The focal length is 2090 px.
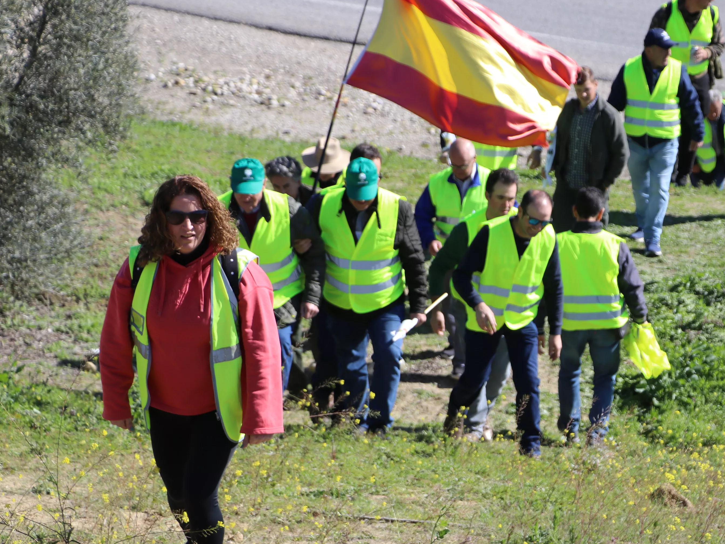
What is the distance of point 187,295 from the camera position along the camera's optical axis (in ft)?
29.5

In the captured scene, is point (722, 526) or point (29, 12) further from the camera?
point (29, 12)

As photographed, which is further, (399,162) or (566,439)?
(399,162)

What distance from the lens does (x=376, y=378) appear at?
50.9 ft

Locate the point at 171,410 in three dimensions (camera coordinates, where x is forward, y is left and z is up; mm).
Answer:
(9272, 848, -615)

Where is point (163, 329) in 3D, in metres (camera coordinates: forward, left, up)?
(9.03, 0.86, -0.25)

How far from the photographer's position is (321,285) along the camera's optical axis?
50.0ft

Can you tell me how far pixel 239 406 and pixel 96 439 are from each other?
198 inches

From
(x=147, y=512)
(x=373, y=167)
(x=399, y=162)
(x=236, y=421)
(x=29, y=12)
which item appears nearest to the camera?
(x=236, y=421)

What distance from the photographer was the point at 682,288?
20.1 metres

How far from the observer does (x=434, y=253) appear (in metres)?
17.9

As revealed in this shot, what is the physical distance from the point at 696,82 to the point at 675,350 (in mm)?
7023

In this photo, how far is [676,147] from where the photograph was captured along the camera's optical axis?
69.1 feet

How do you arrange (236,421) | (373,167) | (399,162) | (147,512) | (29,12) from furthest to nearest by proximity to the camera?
(399,162), (29,12), (373,167), (147,512), (236,421)

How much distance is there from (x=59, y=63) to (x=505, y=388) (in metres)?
4.81

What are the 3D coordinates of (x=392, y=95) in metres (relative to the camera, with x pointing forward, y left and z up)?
(15.53, -0.22, 1.31)

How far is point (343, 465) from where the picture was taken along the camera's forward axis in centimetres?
1386

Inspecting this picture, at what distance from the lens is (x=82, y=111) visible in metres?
18.6

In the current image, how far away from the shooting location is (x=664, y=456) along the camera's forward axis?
1547 centimetres

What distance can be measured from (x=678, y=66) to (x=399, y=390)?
5043mm

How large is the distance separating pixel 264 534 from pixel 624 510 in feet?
8.09

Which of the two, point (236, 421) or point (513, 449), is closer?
point (236, 421)

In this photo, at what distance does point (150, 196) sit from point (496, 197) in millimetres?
8938
